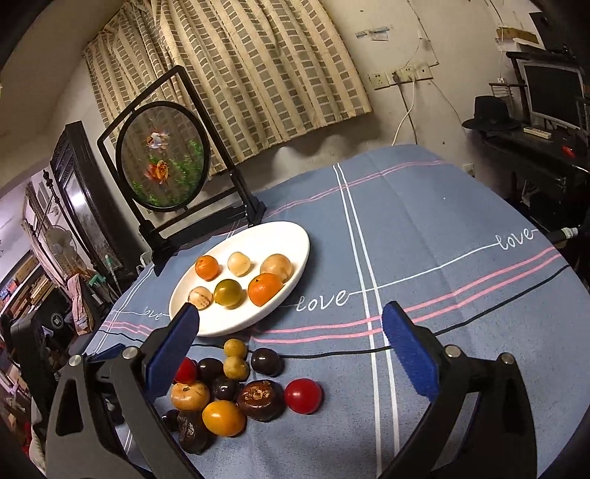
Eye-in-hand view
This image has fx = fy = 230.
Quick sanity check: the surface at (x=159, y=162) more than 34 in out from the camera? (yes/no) No
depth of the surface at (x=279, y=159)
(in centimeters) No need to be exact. ~112 cm
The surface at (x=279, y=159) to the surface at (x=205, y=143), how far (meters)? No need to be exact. ~0.69 m
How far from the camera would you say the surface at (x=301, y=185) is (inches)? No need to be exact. ~23 in
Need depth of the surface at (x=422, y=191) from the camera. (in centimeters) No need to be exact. ~33 cm
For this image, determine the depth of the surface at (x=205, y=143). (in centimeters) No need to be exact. ~47 cm
